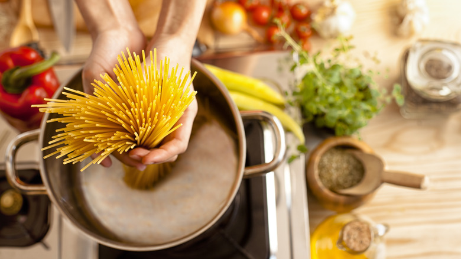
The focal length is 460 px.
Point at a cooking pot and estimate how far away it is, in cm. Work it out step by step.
Location: (171, 194)
Opposite edges: (22, 192), (285, 147)
Span in pixels = √((285 - 22)² + (192 - 147)²) = 267 px
True span ≈ 31.1 cm
Depth = focal length · true span / span in pixels = 460 · 31.1 / 267 = 53.6 cm
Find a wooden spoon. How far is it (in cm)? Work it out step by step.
Location: (380, 175)
Opposite edges: (335, 190), (428, 180)
Span in pixels = √((428 - 335)² + (190 - 180)²) = 94 px
True span ≈ 12.5 cm
Depth = focal length · true span / span in pixels = 460 · 12.5 / 94 = 61.2 cm
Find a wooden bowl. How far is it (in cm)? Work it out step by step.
Location: (323, 190)
Opposite edges: (332, 136), (336, 211)
Span in pixels = √((336 - 332)² + (211 - 136)²) = 75 px
True span ≈ 10.5 cm
Depth = focal length · true span / span in pixels = 460 · 10.5 / 75 = 64.4 cm
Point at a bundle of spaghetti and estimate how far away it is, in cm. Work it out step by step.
Location: (120, 110)
Opposite edges: (42, 148), (194, 75)
Span in pixels = √((194 - 42)² + (148 - 75)²) = 169 px
True span ≈ 16.0 cm
Depth = focal length · true span / span in pixels = 460 · 16.0 / 169 = 43.6 cm
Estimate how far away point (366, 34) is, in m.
0.761
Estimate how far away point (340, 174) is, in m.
0.656
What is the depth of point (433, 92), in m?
0.673
